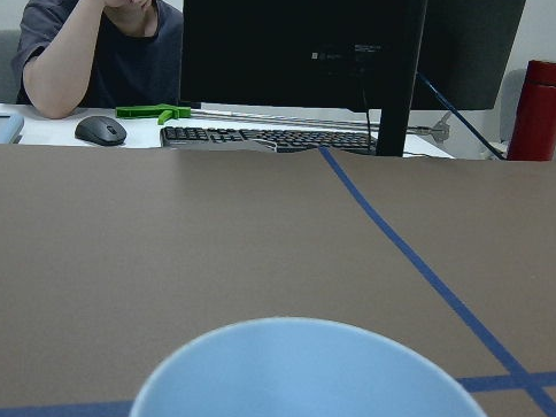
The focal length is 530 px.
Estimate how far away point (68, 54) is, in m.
1.019
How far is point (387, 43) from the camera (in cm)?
74.3
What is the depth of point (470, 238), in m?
0.427
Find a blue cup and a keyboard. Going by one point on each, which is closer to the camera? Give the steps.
Blue cup: at (280, 400), depth ≈ 15.0 cm
Keyboard: at (182, 138), depth ≈ 95.2 cm
Compare the depths: 15.0 < 95.2
Closer: blue cup
